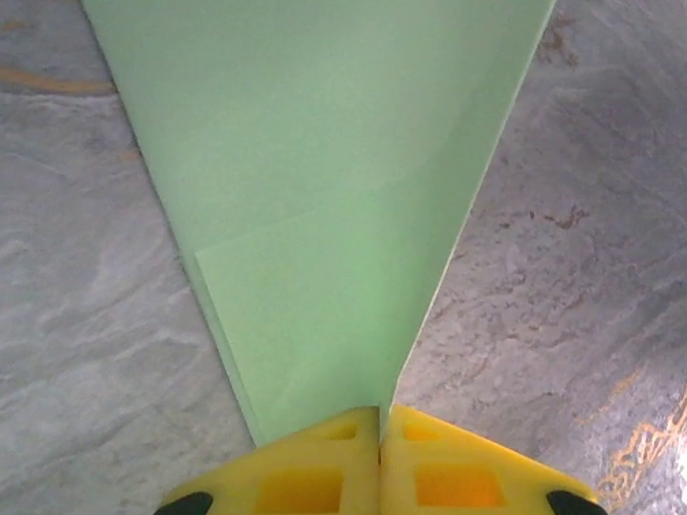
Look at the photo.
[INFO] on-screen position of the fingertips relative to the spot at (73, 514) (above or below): Above
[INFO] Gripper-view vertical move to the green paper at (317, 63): Up
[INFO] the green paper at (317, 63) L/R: Left
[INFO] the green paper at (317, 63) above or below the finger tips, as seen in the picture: Above
